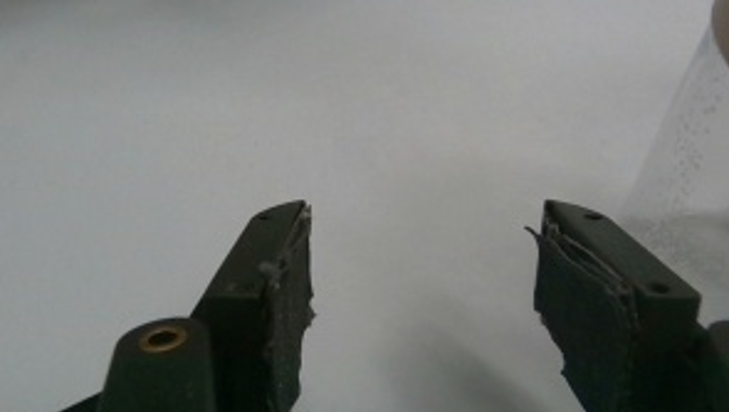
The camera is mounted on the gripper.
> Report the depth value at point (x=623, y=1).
Roughly 24.1 centimeters.
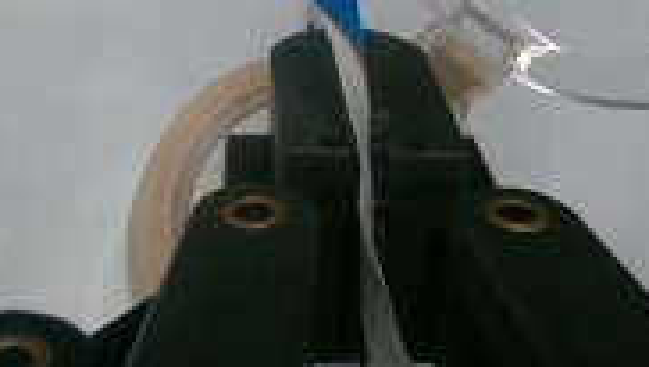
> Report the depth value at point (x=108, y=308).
Roughly 22.6 centimeters.
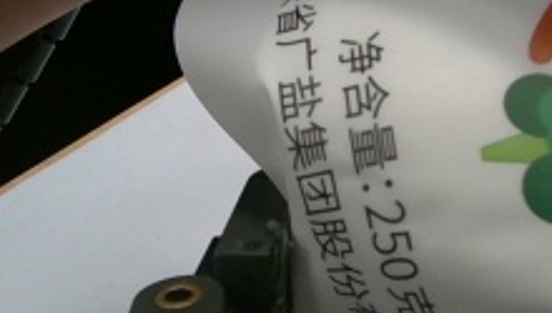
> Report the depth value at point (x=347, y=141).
Roughly 7.1 centimeters.
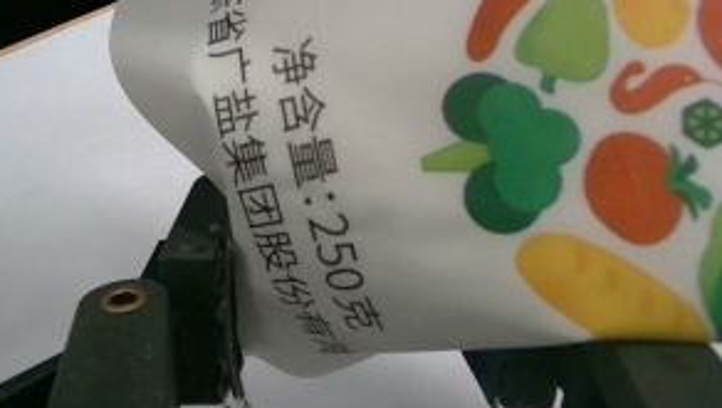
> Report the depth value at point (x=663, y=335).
Roughly 6.9 centimeters.
